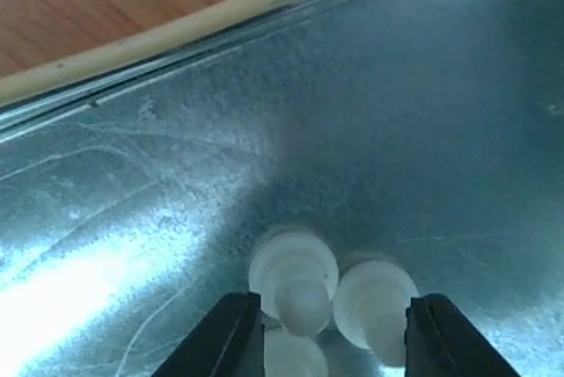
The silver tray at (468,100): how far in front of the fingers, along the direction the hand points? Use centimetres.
4.0
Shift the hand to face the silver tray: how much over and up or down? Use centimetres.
2.5 to the right / 2.1 up
